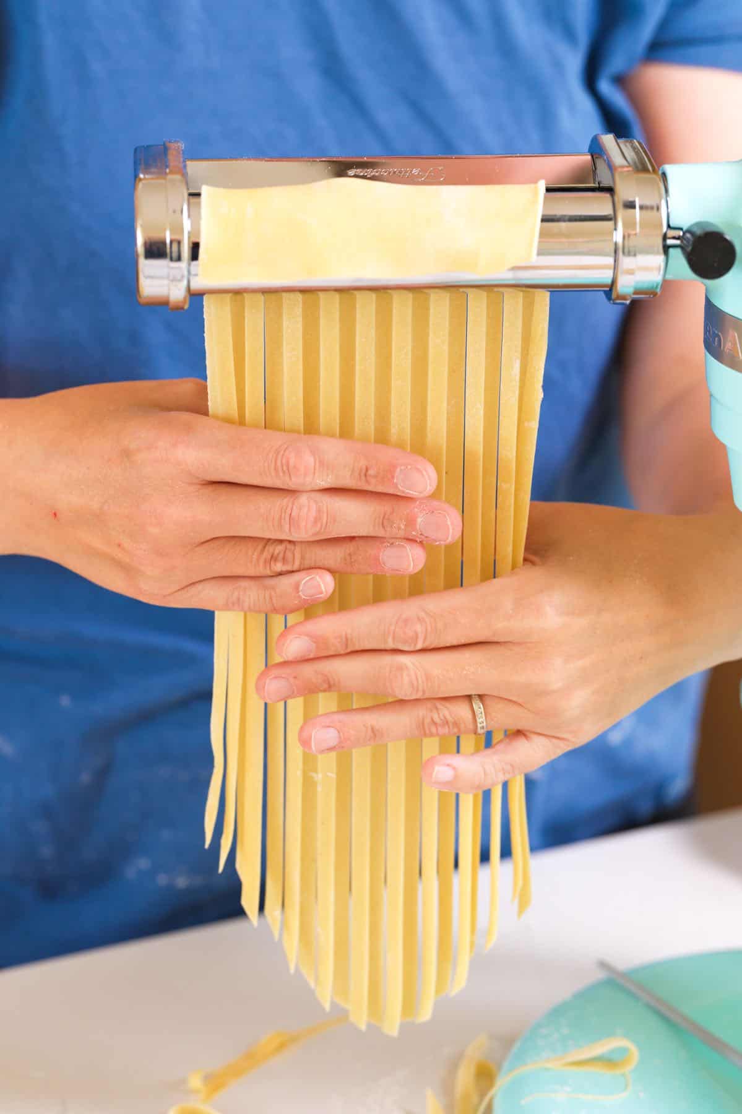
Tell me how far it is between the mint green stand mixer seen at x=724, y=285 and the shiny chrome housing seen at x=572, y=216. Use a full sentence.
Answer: Going straight from the mint green stand mixer seen at x=724, y=285 to the shiny chrome housing seen at x=572, y=216 covers 6.8cm.
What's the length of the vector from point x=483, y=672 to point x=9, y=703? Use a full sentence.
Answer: In the real scene, point x=483, y=672 and point x=9, y=703 are separated by 34.5cm, point to point.
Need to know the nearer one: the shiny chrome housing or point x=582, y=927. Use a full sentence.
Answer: Comparing the shiny chrome housing with point x=582, y=927, the nearer to the camera is the shiny chrome housing.
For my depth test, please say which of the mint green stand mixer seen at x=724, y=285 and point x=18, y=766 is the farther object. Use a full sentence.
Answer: Of the mint green stand mixer seen at x=724, y=285 and point x=18, y=766, the one with the larger depth is point x=18, y=766.
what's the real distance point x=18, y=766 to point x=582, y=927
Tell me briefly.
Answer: The estimated distance from point x=582, y=927 to point x=18, y=766 is 34.9cm.
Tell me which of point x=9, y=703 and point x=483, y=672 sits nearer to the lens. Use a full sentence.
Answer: Between point x=9, y=703 and point x=483, y=672, the lens is nearest to point x=483, y=672.
